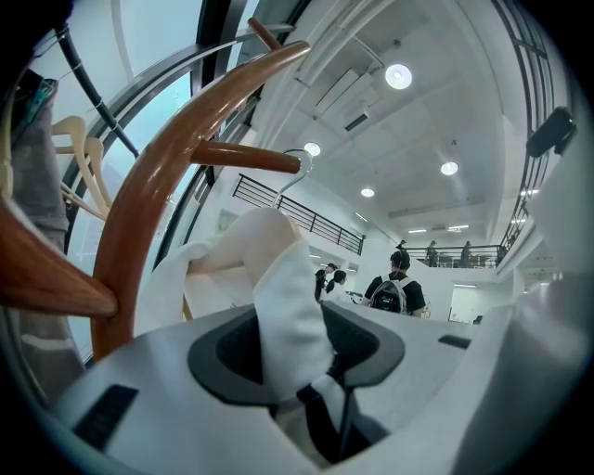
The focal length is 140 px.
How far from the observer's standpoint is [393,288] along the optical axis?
1.05 meters

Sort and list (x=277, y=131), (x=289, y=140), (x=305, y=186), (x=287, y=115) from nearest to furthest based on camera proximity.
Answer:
1. (x=287, y=115)
2. (x=277, y=131)
3. (x=289, y=140)
4. (x=305, y=186)

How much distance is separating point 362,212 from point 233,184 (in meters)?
6.01

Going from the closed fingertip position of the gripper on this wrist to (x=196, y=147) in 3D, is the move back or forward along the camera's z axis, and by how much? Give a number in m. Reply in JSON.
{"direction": "back", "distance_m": 0.030}

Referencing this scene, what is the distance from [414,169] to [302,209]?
15.518 ft

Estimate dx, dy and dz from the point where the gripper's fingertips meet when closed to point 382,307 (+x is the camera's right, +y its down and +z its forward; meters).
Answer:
(0.774, 0.589, 0.944)

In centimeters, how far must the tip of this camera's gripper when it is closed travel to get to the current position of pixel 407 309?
149.1

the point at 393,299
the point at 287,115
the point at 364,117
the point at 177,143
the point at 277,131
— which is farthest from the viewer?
the point at 277,131

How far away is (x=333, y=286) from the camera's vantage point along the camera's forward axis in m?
2.17

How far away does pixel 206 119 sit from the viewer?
3.06 inches

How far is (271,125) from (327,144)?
7.028 ft

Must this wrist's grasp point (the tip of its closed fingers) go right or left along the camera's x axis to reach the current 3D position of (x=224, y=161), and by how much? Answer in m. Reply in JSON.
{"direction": "left", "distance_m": 0.064}

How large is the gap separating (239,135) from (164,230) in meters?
2.93

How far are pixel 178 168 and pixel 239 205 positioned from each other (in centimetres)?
441.4

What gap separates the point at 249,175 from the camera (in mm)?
4278

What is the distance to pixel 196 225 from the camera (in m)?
2.58

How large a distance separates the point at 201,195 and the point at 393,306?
11.576ft

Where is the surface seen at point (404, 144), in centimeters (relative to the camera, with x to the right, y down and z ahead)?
(363.7, -305.8, 348.6)

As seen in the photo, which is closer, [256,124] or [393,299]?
[393,299]

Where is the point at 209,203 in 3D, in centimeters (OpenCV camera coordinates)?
(-184.6, -69.3, 271.8)

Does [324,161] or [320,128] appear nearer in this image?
[320,128]

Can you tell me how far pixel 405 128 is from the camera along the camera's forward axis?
3.02 metres

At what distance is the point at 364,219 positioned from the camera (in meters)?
6.87

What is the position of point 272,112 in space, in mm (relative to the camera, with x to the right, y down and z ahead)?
(-555, -3026, 2774)

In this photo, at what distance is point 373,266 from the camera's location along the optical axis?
6195mm

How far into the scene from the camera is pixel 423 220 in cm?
616.0

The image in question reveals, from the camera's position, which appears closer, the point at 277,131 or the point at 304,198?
the point at 277,131
